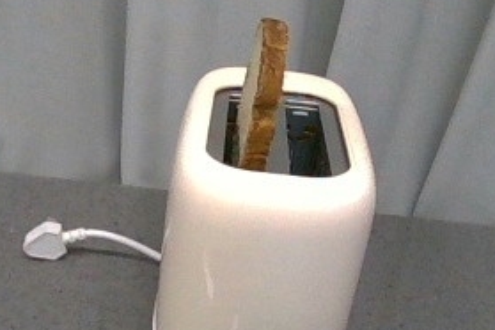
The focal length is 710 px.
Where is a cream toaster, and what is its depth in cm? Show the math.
Pixel: (265, 247)
Edges: (165, 216), (366, 241)
Size in pixels = √((366 − 165)² + (241 − 216)²) = 203 px
True size ≈ 12.7 cm
Depth = focal length × true size / size in pixels = 710 × 12.7 / 203 = 44.4 cm
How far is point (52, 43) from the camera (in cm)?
68.9
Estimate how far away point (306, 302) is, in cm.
44.9
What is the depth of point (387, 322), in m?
0.585
